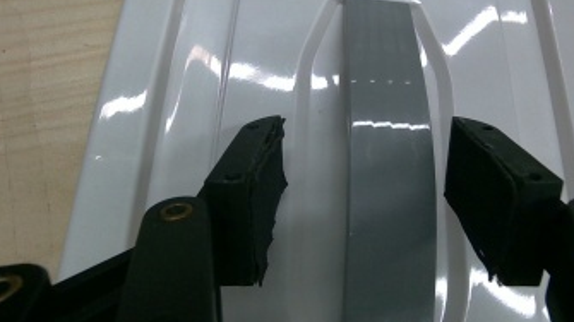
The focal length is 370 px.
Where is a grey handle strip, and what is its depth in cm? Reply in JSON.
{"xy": [393, 199], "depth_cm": 9.2}
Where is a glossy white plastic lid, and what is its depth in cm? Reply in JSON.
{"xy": [225, 59], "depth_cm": 13.4}
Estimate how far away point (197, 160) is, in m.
0.123
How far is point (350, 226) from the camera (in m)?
0.089
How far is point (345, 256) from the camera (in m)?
0.089
